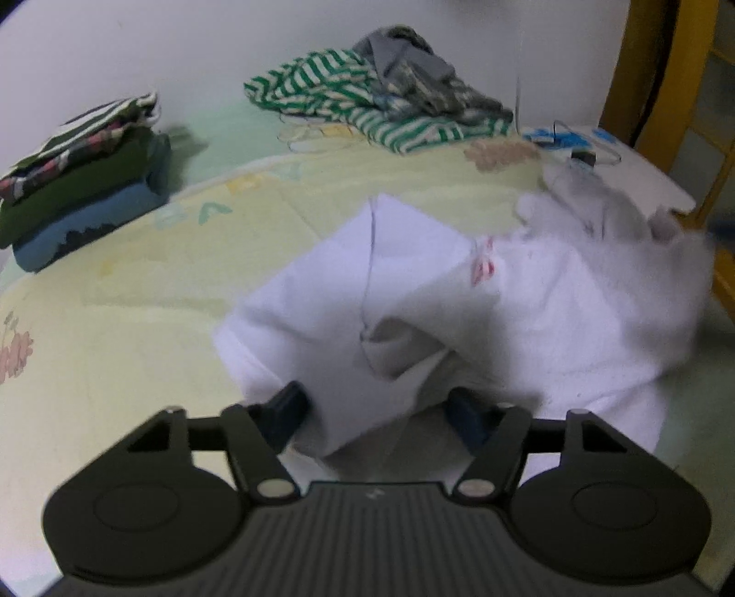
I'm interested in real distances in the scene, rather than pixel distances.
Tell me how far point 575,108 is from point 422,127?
0.919 meters

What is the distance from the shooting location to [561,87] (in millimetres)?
778

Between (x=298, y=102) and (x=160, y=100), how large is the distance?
235mm

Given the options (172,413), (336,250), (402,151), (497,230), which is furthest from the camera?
(402,151)

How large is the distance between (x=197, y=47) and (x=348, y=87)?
0.260 metres

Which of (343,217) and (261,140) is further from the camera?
(261,140)

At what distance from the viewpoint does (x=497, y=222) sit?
292 millimetres

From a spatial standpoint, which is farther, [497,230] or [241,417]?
[497,230]

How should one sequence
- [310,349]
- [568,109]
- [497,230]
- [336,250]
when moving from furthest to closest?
[568,109]
[497,230]
[336,250]
[310,349]

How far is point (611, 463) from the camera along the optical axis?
58mm

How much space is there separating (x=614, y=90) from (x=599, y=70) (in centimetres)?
20.0

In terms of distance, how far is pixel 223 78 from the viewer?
0.420m

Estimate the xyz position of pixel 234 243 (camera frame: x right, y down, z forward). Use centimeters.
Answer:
(-12.0, -5.2, 26.6)

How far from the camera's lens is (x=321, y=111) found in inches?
16.53

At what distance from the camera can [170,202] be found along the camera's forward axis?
1.012 feet

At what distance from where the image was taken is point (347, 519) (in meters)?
0.053

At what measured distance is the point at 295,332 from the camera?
7.17 inches

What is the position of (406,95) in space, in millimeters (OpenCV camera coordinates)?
(35, -259, 365)

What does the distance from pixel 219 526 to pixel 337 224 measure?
0.846 feet

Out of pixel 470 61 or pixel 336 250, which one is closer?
pixel 336 250

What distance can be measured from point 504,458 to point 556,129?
3.489 feet

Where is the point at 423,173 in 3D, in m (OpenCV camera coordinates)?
(0.048, -0.139, 0.340)

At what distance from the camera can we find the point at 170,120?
421 mm
